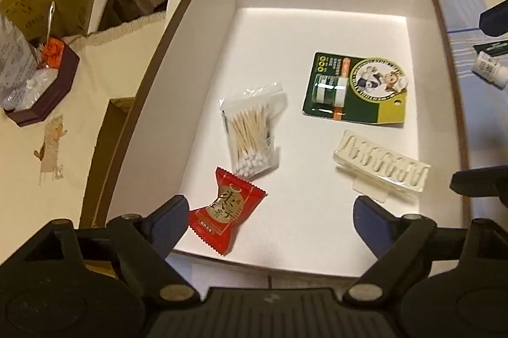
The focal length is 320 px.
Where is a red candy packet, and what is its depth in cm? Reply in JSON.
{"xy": [226, 211], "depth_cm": 27.7}
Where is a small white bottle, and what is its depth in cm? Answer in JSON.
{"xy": [490, 67], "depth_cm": 31.8}
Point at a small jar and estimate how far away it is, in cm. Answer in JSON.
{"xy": [355, 88], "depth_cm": 34.9}
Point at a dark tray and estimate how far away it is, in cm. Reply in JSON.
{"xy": [25, 80], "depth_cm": 76.0}
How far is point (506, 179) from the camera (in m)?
0.10
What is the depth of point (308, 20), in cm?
41.0
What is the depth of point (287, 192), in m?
0.31
